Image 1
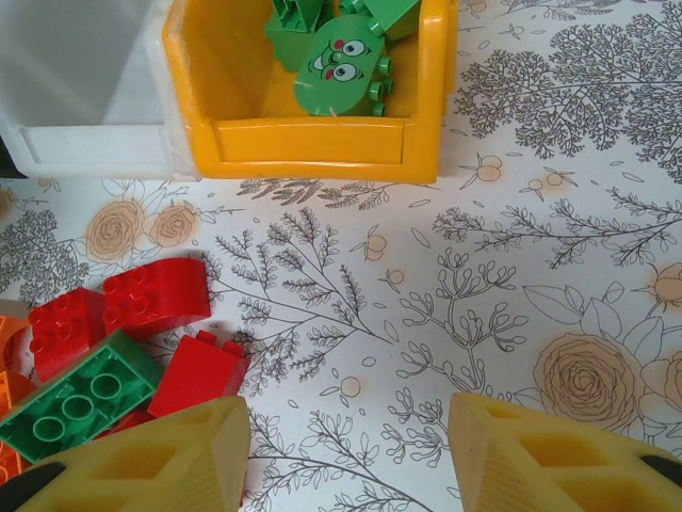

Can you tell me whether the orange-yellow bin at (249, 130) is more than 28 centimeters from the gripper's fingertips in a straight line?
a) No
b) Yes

a

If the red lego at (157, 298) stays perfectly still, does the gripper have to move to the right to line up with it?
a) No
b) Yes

a

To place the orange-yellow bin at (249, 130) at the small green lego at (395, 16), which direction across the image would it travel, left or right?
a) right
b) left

a

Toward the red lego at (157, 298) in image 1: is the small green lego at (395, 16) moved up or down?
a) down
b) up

a

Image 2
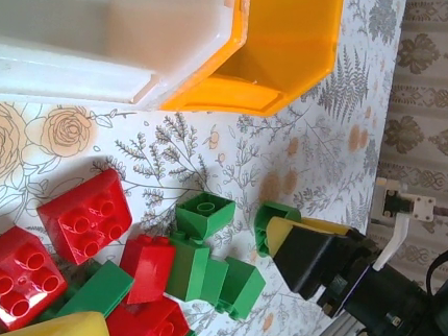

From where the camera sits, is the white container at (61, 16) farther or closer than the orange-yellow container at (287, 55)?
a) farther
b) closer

b

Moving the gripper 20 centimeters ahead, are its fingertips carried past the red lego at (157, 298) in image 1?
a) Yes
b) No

a

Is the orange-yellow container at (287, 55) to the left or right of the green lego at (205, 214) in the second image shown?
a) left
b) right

b

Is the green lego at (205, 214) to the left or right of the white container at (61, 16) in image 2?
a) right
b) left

a

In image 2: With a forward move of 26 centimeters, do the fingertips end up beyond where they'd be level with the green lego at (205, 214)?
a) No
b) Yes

b

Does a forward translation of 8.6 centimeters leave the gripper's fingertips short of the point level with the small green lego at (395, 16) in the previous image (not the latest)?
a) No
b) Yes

b

